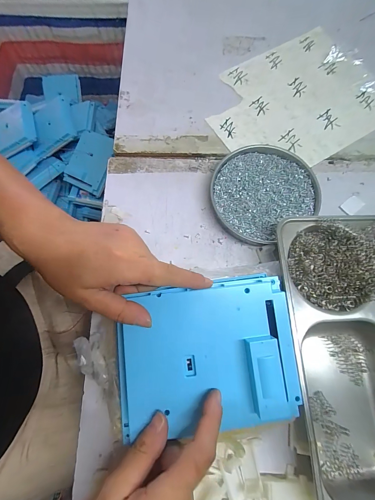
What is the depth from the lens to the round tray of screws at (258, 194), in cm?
32.5
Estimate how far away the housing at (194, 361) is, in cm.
21.7
